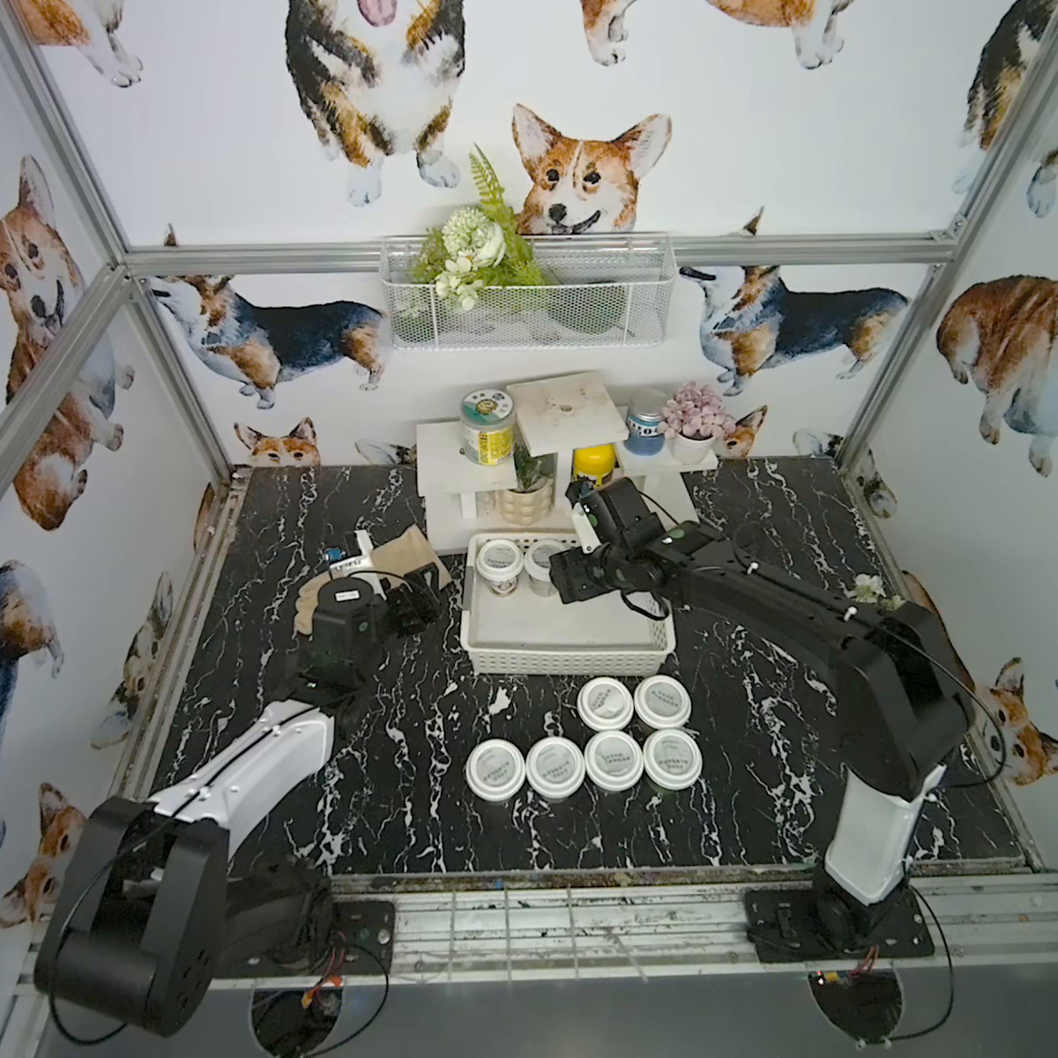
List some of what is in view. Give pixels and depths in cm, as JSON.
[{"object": "green yellow tin can", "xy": [488, 414], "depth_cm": 96.6}, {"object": "pink flower pot", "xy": [695, 418], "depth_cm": 93.8}, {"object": "blue white can", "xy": [646, 409], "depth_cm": 97.7}]
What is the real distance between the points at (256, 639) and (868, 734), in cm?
83.6
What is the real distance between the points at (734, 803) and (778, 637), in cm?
38.4
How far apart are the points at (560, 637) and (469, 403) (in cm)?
37.9
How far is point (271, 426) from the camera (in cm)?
120.2
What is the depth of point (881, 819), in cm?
56.9
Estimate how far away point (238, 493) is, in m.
1.235
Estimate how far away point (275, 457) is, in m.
1.258
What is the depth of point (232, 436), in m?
1.217
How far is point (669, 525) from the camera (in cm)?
72.3
